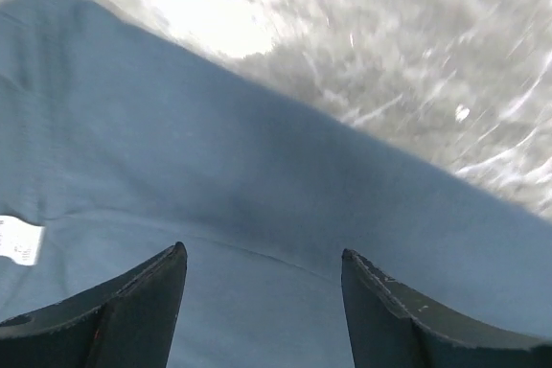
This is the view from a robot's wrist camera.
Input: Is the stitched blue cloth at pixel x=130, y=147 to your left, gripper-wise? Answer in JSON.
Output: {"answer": true}
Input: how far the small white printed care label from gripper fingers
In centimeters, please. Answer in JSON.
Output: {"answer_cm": 15.4}
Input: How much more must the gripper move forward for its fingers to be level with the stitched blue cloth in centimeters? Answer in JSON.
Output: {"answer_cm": 6.4}
